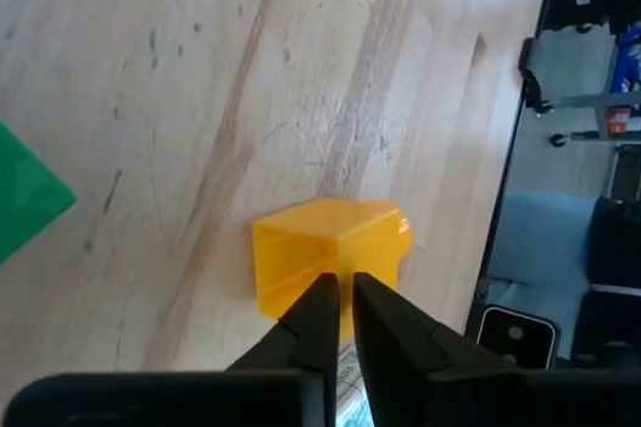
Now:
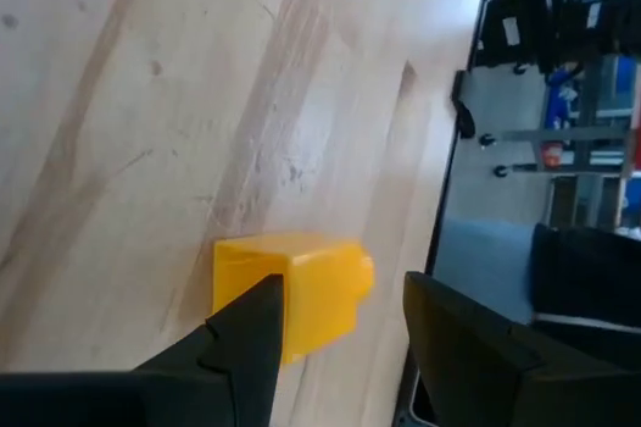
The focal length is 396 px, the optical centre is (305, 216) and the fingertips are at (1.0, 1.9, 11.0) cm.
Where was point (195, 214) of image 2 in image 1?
[312, 176]
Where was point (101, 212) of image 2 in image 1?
[251, 174]
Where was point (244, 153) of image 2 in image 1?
[346, 125]
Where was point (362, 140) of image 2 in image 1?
[437, 113]
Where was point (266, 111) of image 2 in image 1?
[363, 88]
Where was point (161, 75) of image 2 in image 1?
[290, 61]
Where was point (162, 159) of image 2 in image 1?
[290, 130]
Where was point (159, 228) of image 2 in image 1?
[287, 187]
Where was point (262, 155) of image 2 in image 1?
[359, 127]
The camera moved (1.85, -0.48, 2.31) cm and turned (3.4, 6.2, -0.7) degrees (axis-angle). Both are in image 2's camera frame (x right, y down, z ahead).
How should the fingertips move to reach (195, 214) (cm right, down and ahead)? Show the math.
In image 1: (312, 176)
Lens distortion: small
Corrected for the turn = (312, 176) rotated by (-3.4, -6.2, 0.7) degrees = (269, 199)
Disparity in x = 269 - 195 = 74 px
Pixels from centre = 269 - 305 = -36 px
Depth = (focal length · move right - pixels from centre · move ahead) / disparity = (396 · 1.85 - (-36) · 2.31) / 74 = (732.6 - (-83.16)) / 74 = 815.76 / 74 = 11.0 cm
Right of the camera = (x - centre x) · depth / focal length = (195 - 305) · 11.0 / 396 = -3.1 cm
Down from the camera = (y - centre y) · depth / focal length = (214 - 216) · 11.0 / 396 = -0.1 cm
Offset = (right, down, depth) - fingertips = (-3.1, -0.1, 11.0) - (1.0, 1.9, 11.0) = (-4.1, -2.0, 0.0) cm
Is that point where the fingertips would close? no
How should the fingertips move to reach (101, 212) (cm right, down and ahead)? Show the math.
In image 1: (251, 174)
Lens distortion: small
Corrected for the turn = (251, 174) rotated by (-3.4, -6.2, 0.7) degrees = (207, 196)
Disparity in x = 207 - 101 = 106 px
Pixels from centre = 207 - 305 = -98 px
Depth = (focal length · move right - pixels from centre · move ahead) / disparity = (396 · 1.85 - (-98) · 2.31) / 106 = (732.6 - (-226.38)) / 106 = 958.98 / 106 = 9.0 cm
Right of the camera = (x - centre x) · depth / focal length = (101 - 305) · 9.0 / 396 = -4.6 cm
Down from the camera = (y - centre y) · depth / focal length = (212 - 216) · 9.0 / 396 = -0.1 cm
Offset = (right, down, depth) - fingertips = (-4.6, -0.1, 9.0) - (1.0, 1.9, 11.0) = (-5.6, -2.0, -2.0) cm
Is that point where the fingertips would close? no
